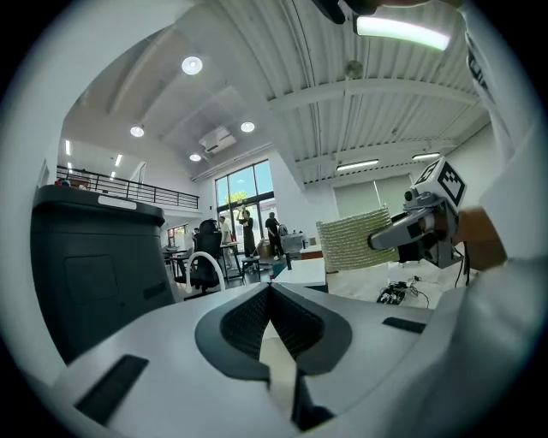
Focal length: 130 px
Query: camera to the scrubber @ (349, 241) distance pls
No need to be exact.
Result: 18 cm
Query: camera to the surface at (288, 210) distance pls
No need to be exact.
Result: 474 cm
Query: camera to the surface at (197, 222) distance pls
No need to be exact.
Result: 586 cm
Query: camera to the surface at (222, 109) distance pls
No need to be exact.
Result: 338 cm
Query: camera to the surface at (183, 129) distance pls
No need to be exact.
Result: 366 cm
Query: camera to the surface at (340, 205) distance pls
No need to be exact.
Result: 451 cm
